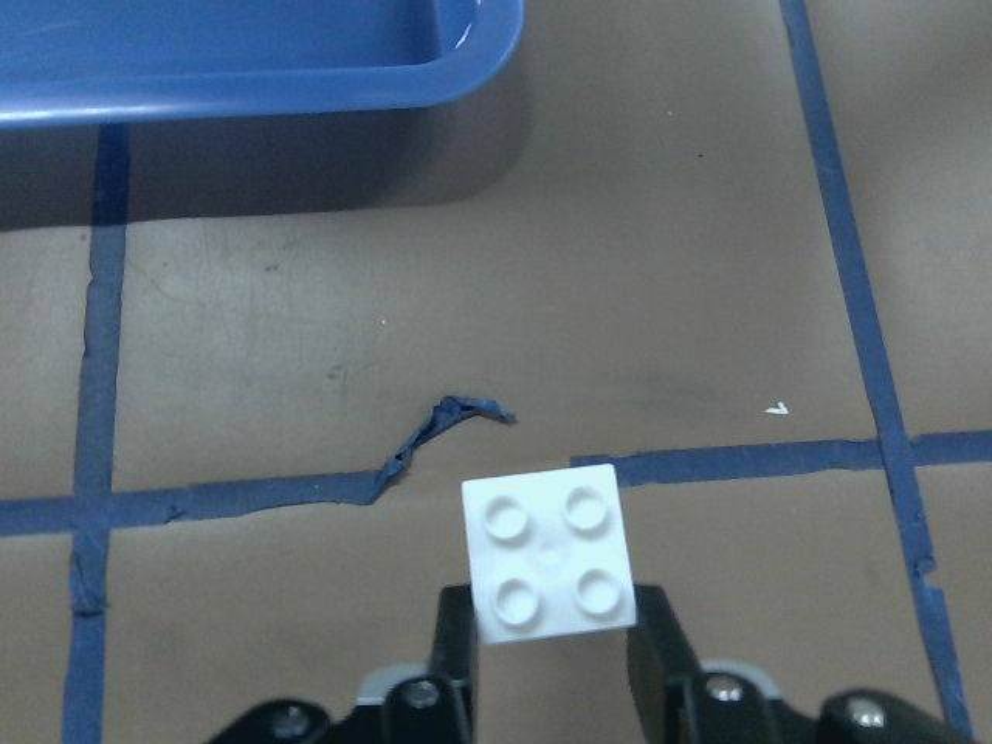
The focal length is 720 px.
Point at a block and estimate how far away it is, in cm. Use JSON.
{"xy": [549, 564], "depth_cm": 14.1}
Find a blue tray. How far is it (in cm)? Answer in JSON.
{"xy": [98, 61], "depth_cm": 23.5}
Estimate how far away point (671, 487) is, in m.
0.217
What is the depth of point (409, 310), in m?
0.224
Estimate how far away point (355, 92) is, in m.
0.203
